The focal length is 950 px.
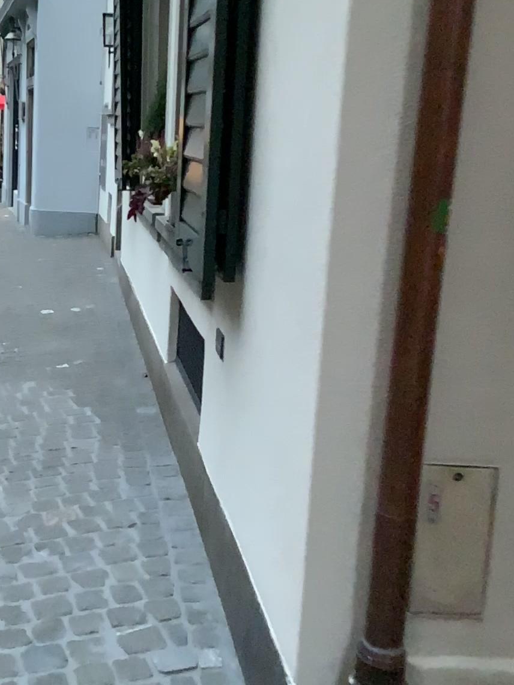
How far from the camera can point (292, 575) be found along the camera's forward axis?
1946 mm

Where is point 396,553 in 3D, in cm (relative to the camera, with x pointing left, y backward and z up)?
(-25, -175, -38)

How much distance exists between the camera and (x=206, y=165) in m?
2.39

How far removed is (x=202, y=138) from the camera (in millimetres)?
2430

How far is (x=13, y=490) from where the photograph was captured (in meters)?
3.30

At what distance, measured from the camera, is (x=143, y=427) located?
13.1 feet

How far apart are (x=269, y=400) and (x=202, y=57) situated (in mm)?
929

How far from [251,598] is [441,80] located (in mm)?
1216

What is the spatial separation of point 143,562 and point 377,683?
1218mm

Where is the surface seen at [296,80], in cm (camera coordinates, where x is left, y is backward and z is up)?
(-8, -199, 55)

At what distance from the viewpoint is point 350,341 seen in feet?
5.60

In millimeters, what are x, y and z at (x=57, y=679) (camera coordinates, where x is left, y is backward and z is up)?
(459, -2232, -775)

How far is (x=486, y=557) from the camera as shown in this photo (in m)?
1.81

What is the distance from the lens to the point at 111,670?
228 centimetres

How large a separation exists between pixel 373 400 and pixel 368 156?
0.43 m

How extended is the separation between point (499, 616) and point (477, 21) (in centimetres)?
107

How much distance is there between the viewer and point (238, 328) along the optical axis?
2.48 metres
